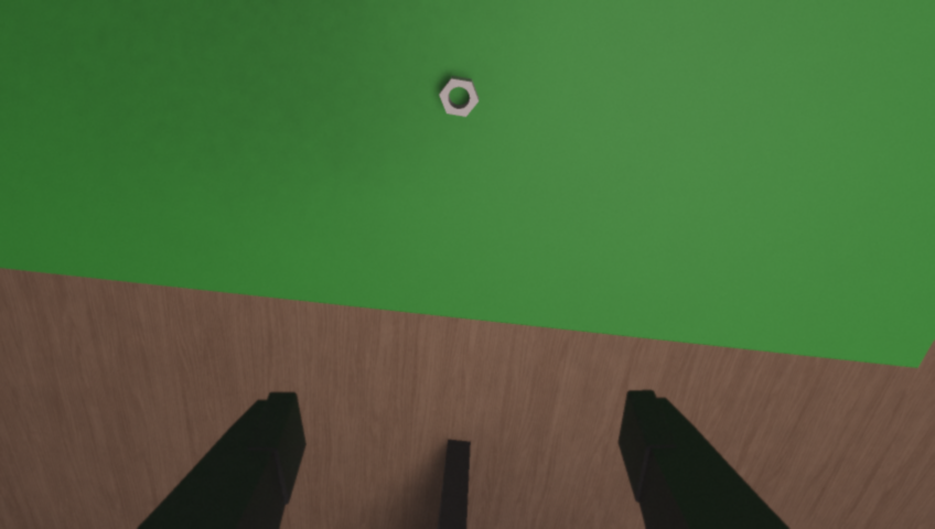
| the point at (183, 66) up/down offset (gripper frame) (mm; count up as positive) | +10 |
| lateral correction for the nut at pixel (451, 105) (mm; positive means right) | -6 |
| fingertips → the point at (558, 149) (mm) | 265 |
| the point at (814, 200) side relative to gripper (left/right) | right |
